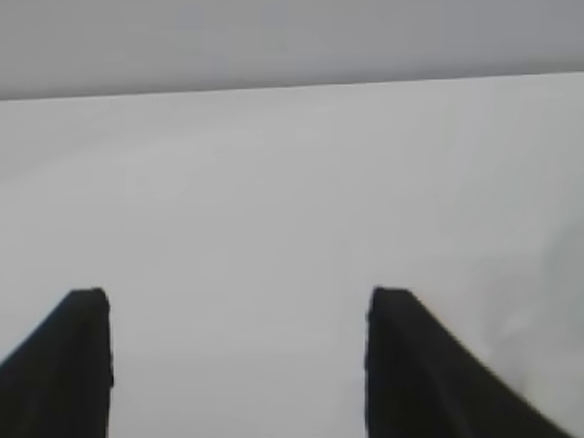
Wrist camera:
How far away does point (91, 163) sit from the point where this was shot?
(a) 88 cm (b) 47 cm
Answer: b
How far away does point (291, 278) sit from the point where this was shot?
(a) 41 cm (b) 9 cm (c) 87 cm (d) 19 cm
Answer: a
How far away does point (218, 18) sit from the point where this was shot?
(a) 21 cm (b) 13 cm (c) 49 cm (d) 32 cm
Answer: c
How far away does point (20, 372) sit from the point where this was shot?
(a) 9 cm (b) 4 cm
Answer: a
How far away does point (433, 258) sit from the point where this was shot?
(a) 90 cm (b) 192 cm (c) 20 cm (d) 42 cm
Answer: d
